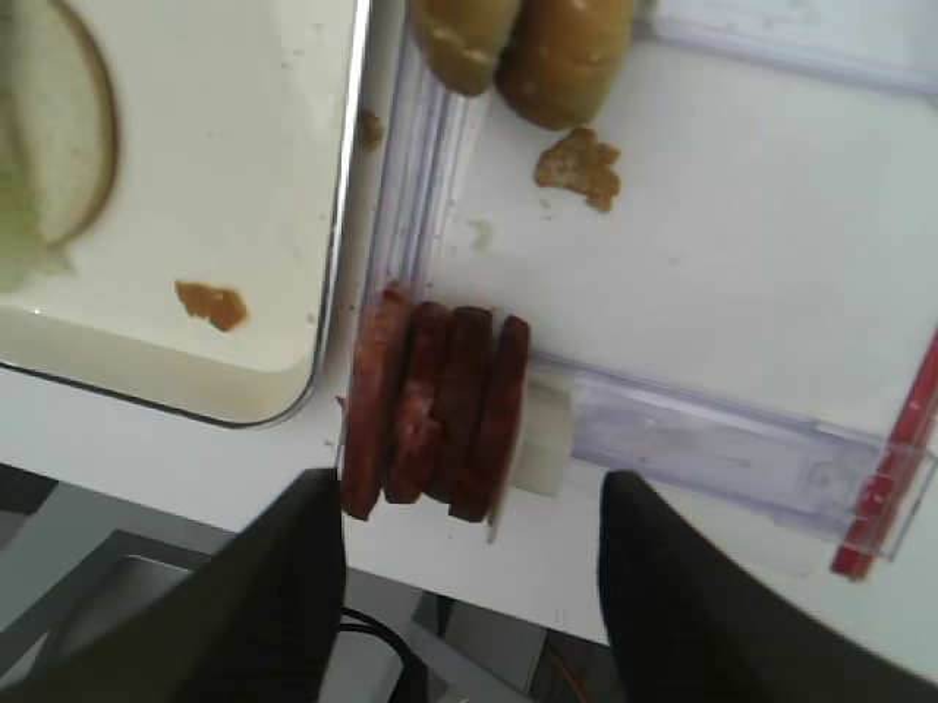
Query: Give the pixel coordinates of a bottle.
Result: I don't see a bottle.
